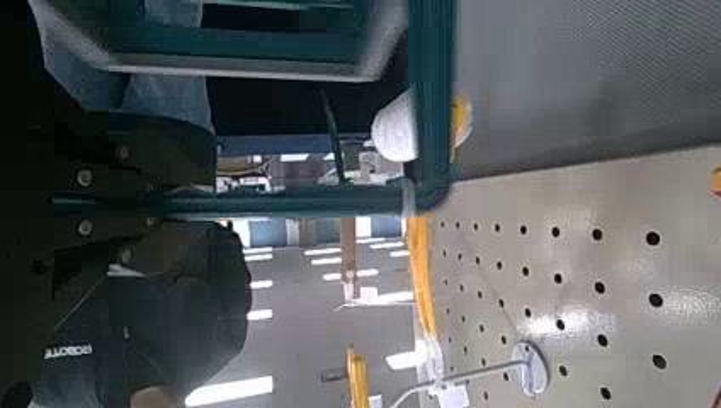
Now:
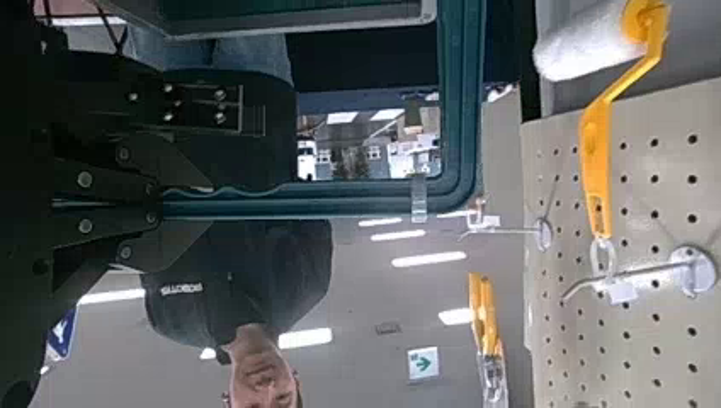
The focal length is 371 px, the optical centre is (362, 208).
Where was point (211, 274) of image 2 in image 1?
[106, 330]
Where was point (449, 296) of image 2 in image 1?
[397, 339]
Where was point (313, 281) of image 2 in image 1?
[228, 336]
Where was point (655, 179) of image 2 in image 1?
[501, 265]
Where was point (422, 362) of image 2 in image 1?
out of view
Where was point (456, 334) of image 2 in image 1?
[404, 378]
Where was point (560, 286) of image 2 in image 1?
hidden
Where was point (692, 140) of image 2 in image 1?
[525, 230]
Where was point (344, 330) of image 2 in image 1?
[287, 378]
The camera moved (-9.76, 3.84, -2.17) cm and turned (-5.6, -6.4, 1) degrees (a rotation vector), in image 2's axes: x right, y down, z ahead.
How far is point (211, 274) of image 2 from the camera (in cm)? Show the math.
Match in image 1: (106, 330)
Lens distortion: small
Without the rotation = (106, 330) rotated by (5.6, 6.4, -1) degrees = (170, 288)
Parallax in x = 170 - 211 = -41 px
Pixels from centre = 170 - 362 = -192 px
Depth = (focal length * move right - pixels from centre * move ahead) / parallax = (371 * (-9.76) - (-192) * (-2.17)) / (-41) = (-3620.96 - 416.64) / (-41) = -4037.6 / (-41) = 98.5 cm
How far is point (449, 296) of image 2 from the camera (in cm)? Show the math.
Match in image 1: (397, 339)
Lens distortion: small
Without the rotation = (397, 339) rotated by (5.6, 6.4, -1) degrees = (440, 300)
Parallax in x = 440 - 449 = -9 px, too small to triangulate
Depth by eye ≈ 377.9 cm
